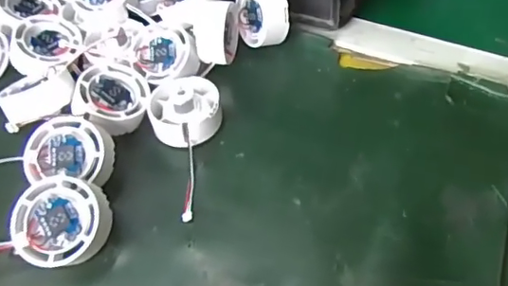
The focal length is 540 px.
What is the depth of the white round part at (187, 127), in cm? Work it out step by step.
Edges: (152, 92), (192, 218)
Physical size: about 9.9 cm
Size in the image = sqrt((192 - 152)^2 + (218 - 92)^2) = 132 px
Depth = focal length * physical size / size in the image = 540 * 9.9 / 132 = 40.5 cm
